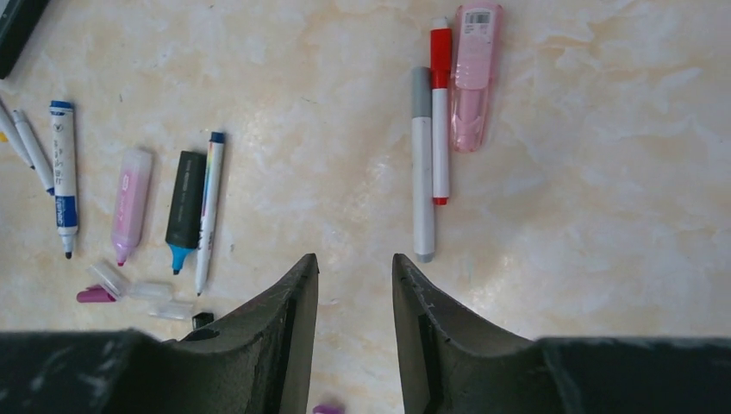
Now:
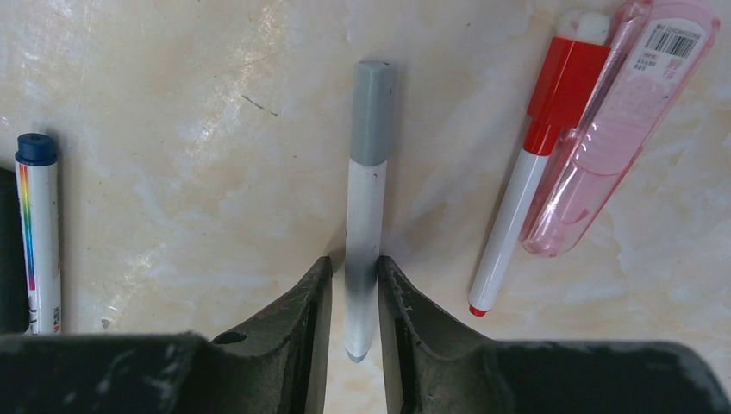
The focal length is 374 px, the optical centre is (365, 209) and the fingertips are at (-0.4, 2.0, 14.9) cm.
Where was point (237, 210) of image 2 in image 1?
[299, 159]
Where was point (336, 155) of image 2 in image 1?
[344, 118]
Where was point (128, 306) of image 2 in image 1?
[244, 233]
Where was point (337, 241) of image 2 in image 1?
[349, 169]
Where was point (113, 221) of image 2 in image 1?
[243, 175]
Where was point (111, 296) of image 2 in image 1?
[237, 226]
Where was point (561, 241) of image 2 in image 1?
[469, 135]
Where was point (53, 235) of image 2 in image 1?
[216, 183]
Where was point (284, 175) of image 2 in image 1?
[320, 134]
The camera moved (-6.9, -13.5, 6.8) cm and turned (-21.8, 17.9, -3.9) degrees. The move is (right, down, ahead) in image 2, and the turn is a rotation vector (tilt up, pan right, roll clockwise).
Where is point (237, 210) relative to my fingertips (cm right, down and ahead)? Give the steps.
Match in image 1: (299, 159)
Lens distortion: small
Without the rotation = (299, 159) rotated by (21.8, -17.9, 3.9) degrees = (155, -31)
Parallax in y = -31 − 210 = -241 px
Pixels from centre = -31 − 209 = -240 px
Depth = (focal length × move down − pixels from centre × move ahead) ÷ parallax = (374 × (-13.5) − (-240) × 6.8) ÷ (-241) = (-5049 − (-1632)) ÷ (-241) = -3417 ÷ (-241) = 14.2 cm
Right of the camera = (x − centre x) × depth ÷ focal length = (237 − 365) × 14.2 ÷ 374 = -4.9 cm
Down from the camera = (y − centre y) × depth ÷ focal length = (210 − 209) × 14.2 ÷ 374 = 0.0 cm
From the fingertips = (right, down, depth) − fingertips = (-4.9, 0.0, 14.2) − (-0.4, 2.0, 14.9) = (-4.5, -2.0, -0.7) cm
Is that point where the fingertips would close? maybe
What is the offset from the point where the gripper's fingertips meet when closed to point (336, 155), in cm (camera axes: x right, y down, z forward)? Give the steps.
Match in image 1: (344, 118)
Lens distortion: small
Without the rotation = (344, 118) rotated by (21.8, -17.9, 3.9) degrees = (216, -80)
Parallax in y = -80 − 155 = -235 px
Pixels from centre = -80 − 209 = -289 px
Depth = (focal length × move down − pixels from centre × move ahead) ÷ parallax = (374 × (-13.5) − (-289) × 6.8) ÷ (-235) = (-5049 − (-1965.2)) ÷ (-235) = -3083.8 ÷ (-235) = 13.1 cm
Right of the camera = (x − centre x) × depth ÷ focal length = (336 − 365) × 13.1 ÷ 374 = -1.0 cm
Down from the camera = (y − centre y) × depth ÷ focal length = (155 − 209) × 13.1 ÷ 374 = -1.9 cm
From the fingertips = (right, down, depth) − fingertips = (-1.0, -1.9, 13.1) − (-0.4, 2.0, 14.9) = (-0.6, -3.9, -1.8) cm
Is that point where the fingertips would close? no
